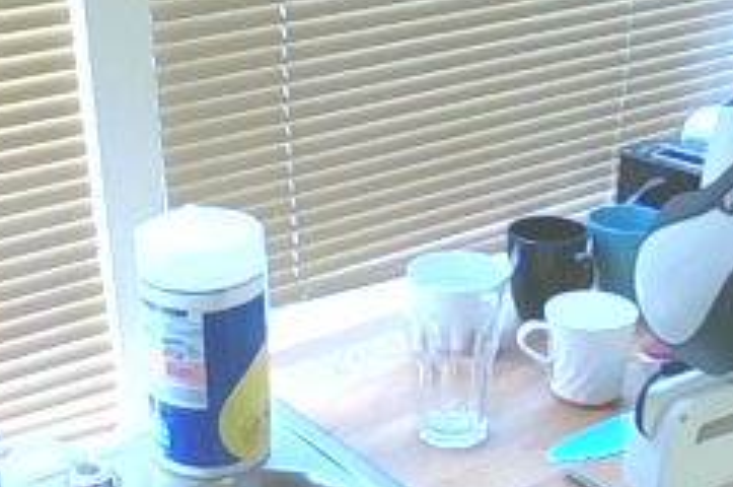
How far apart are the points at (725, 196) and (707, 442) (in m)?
0.228
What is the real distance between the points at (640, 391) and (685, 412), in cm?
3.2
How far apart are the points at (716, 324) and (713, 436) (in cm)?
17.8
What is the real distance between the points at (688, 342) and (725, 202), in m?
0.080
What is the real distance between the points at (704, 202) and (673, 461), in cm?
21.0
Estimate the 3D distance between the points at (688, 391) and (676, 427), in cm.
2.5
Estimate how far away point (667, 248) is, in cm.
64.4
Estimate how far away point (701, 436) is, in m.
0.771
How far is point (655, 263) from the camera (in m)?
0.652
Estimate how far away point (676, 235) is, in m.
0.640
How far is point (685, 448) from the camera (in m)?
0.765
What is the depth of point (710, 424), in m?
0.772
